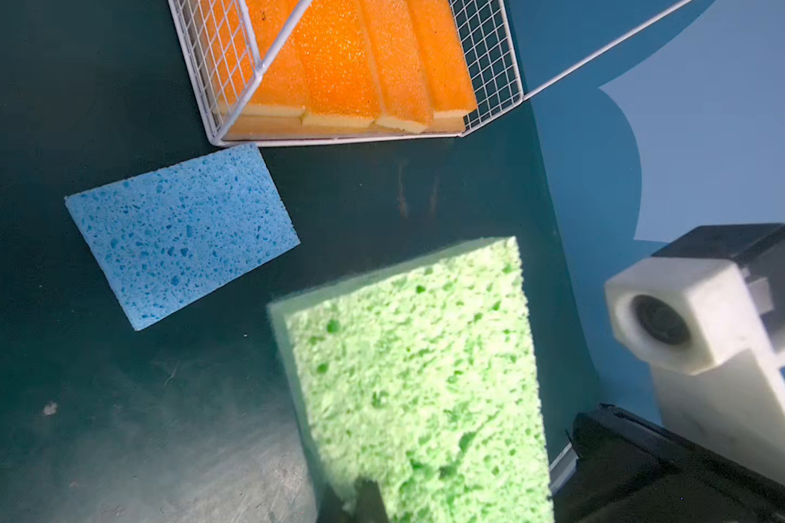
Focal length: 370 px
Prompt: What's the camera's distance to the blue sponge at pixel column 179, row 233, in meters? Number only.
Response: 0.218

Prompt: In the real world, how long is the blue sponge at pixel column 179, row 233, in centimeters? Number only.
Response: 11.5

